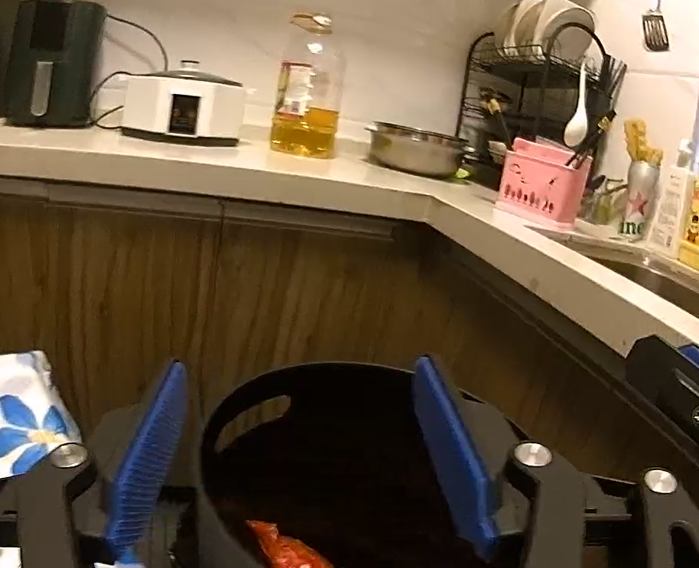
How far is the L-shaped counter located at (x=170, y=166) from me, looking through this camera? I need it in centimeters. approximately 64.4 centimetres
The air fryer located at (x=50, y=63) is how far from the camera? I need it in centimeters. approximately 74.4 centimetres
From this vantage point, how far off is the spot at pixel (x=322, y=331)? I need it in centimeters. approximately 83.9 centimetres
